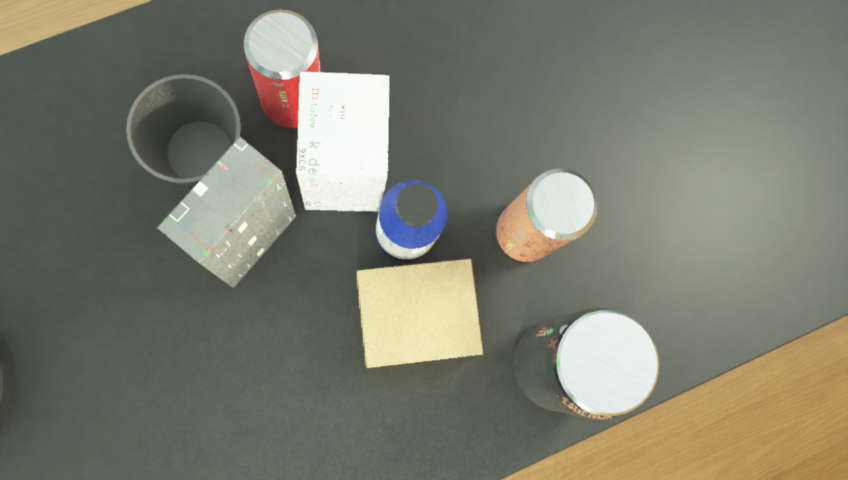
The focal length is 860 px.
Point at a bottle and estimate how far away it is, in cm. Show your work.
Position in the image: (410, 220)
Endpoints: (378, 214), (443, 227)
Apparent span = √((443 − 378)² + (227 − 214)²) = 66 px
Physical span ≈ 5.0 cm
Distance from the camera = focal length × physical span / apparent span = 860 × 5.0 / 66 = 65.2 cm
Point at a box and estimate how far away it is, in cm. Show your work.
Position in the image: (418, 313)
Endpoints: (361, 319), (476, 306)
Apparent span = √((476 − 361)² + (319 − 306)²) = 116 px
Physical span ≈ 9.5 cm
Distance from the camera = focal length × physical span / apparent span = 860 × 9.5 / 116 = 70.4 cm
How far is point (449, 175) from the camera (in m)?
0.753
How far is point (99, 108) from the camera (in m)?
0.734
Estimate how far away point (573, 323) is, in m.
0.596
